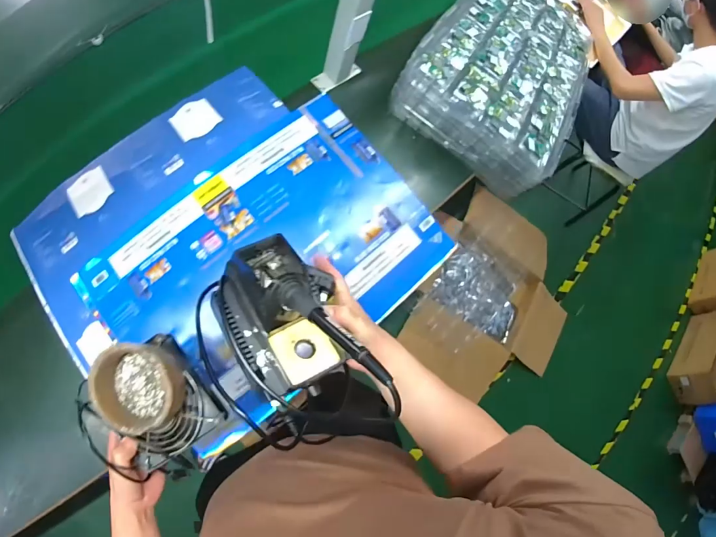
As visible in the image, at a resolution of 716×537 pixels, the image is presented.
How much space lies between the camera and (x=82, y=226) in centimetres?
56.2

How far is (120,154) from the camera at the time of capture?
0.604 m

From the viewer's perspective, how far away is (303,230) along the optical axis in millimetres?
655

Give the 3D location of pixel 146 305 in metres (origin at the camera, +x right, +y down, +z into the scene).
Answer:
(-0.329, 0.063, 0.573)

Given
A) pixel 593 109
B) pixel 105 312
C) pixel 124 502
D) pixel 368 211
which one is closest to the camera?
pixel 124 502

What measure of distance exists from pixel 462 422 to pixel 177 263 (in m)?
0.473

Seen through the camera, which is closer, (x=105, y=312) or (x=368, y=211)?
(x=105, y=312)

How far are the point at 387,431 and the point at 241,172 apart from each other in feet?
1.506

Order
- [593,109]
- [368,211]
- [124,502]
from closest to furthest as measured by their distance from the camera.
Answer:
[124,502]
[368,211]
[593,109]

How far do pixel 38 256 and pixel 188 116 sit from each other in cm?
37.0

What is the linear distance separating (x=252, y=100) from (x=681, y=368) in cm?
216.7

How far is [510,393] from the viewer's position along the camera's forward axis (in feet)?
4.642

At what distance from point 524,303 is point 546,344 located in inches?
8.30

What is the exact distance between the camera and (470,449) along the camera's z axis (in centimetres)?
40.1

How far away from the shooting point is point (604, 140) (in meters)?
1.129

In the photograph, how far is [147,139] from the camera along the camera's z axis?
2.028 ft

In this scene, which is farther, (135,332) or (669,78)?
(669,78)

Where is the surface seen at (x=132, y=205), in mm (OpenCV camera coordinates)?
(-368, -99, 583)

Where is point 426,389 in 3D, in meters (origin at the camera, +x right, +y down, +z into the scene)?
(0.080, 0.140, 0.448)

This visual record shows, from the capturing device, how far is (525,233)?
56.30 inches

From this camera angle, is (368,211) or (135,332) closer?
(135,332)

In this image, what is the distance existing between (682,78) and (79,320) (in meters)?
1.433

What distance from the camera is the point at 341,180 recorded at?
684 millimetres
